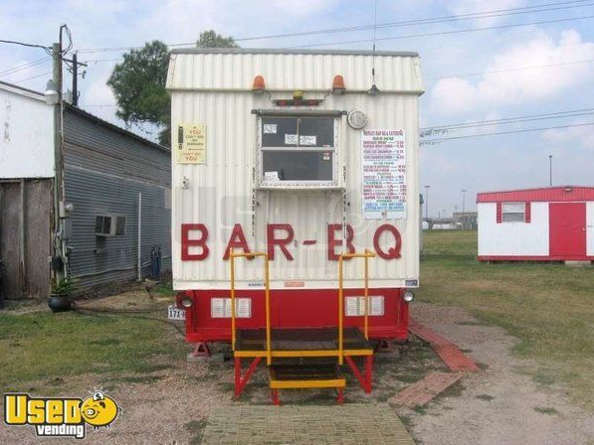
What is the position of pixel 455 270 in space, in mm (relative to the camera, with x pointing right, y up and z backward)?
(5260, -1604, -19926)

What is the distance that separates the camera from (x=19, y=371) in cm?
665

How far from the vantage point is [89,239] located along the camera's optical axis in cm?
1325

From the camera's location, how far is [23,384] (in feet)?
20.2

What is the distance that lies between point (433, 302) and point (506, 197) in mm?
10837

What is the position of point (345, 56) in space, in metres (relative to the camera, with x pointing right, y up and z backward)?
(0.51, 1.74, -6.24)

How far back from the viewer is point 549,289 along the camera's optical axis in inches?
572

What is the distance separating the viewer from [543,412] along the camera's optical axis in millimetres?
5264

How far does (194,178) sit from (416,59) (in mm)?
2629

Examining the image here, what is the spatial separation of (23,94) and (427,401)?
33.7 feet

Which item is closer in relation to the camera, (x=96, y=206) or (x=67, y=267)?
(x=67, y=267)

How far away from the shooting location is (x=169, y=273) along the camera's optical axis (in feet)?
61.1

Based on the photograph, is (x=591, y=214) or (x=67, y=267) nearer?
(x=67, y=267)

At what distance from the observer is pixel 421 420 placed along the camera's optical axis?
5036 mm

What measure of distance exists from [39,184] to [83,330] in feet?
13.9

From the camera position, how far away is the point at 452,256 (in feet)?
88.0

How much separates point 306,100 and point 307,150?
0.52 metres

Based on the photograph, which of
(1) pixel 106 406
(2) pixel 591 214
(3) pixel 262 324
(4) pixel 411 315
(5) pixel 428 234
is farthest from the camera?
(5) pixel 428 234

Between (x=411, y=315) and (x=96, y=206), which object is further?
(x=96, y=206)

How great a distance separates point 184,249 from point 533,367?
13.7ft

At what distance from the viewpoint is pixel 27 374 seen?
21.4 ft

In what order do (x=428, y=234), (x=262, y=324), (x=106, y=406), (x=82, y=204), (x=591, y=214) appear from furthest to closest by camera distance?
(x=428, y=234) → (x=591, y=214) → (x=82, y=204) → (x=262, y=324) → (x=106, y=406)

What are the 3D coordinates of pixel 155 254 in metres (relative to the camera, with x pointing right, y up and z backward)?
(-3.98, -0.91, -16.89)
